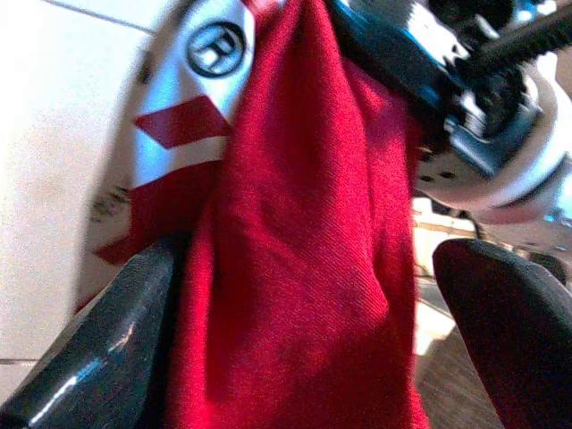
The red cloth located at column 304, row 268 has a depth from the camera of 0.079 m.
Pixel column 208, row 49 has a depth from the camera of 0.091 m.
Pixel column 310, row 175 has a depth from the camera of 0.085 m.
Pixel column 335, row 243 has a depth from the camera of 0.079 m.
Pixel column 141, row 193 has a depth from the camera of 0.096 m.
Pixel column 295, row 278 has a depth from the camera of 0.079 m.
